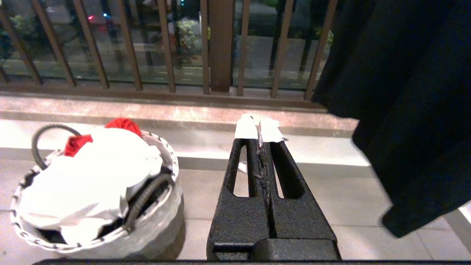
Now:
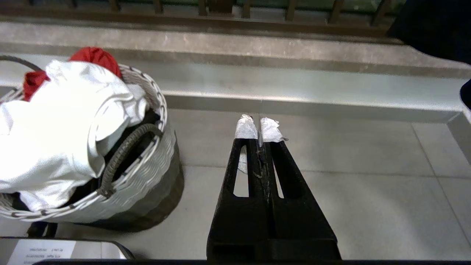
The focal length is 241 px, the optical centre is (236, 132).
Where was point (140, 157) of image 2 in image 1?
[156, 201]
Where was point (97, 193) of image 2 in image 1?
[122, 228]
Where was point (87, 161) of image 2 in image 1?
[119, 200]
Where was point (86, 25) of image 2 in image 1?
[113, 101]
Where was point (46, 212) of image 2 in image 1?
[81, 244]
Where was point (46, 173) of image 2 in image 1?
[83, 211]
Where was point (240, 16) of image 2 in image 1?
[235, 94]
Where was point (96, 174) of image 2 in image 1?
[121, 214]
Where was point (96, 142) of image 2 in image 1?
[127, 187]
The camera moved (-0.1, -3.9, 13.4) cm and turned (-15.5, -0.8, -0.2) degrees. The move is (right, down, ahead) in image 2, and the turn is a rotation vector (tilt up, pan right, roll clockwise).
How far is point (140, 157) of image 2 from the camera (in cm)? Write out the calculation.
Match in image 1: (156, 201)
Lens distortion: small
Without the rotation = (156, 201) rotated by (15.5, 0.8, 0.2) degrees = (163, 134)
Parallax in x = 163 - 140 = 23 px
Pixels from centre = 163 - 236 = -73 px
Depth = (focal length * move right - pixels from centre * move ahead) / parallax = (241 * (-0.1) - (-73) * 13.4) / 23 = (-24.1 - (-978.2)) / 23 = 954.1 / 23 = 41.5 cm
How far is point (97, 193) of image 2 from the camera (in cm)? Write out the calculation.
Match in image 1: (122, 228)
Lens distortion: small
Without the rotation = (122, 228) rotated by (15.5, 0.8, 0.2) degrees = (133, 158)
Parallax in x = 133 - 97 = 36 px
Pixels from centre = 133 - 236 = -103 px
Depth = (focal length * move right - pixels from centre * move ahead) / parallax = (241 * (-0.1) - (-103) * 13.4) / 36 = (-24.1 - (-1380.2)) / 36 = 1356.1 / 36 = 37.7 cm
